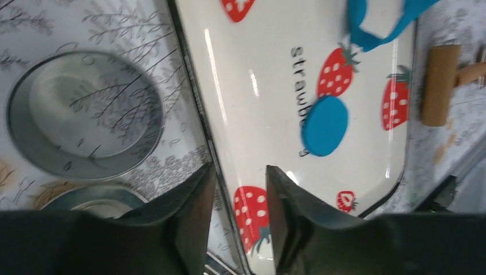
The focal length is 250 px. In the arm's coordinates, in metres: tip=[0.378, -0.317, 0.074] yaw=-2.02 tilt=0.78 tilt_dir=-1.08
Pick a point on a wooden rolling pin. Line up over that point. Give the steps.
Wooden rolling pin: pixel (446, 78)
Spot straight below the gripper: (204, 146)
Offset right in the image ≈ 0.323 m
Offset up in the image ≈ 0.050 m
Image right, in the arm's axes = (cos(yaw), sin(yaw)) = (cos(-2.02), sin(-2.02)) = (-0.434, -0.901)
Image up, in the arm's axes = (-sin(yaw), cos(yaw)) = (0.901, -0.434)
Move = offset right * image right + offset up * image up = 0.323 * (-0.434, -0.901) + 0.050 * (0.901, -0.434) = (-0.095, -0.313) m
Goal = tip + move = (0.378, -0.317) + (-0.095, -0.313) = (0.283, -0.630) m
Length of the move = sqrt((-0.095)^2 + (-0.313)^2) = 0.327 m
Lined up already (within 0.02 m)? 0.327 >= 0.02, so no
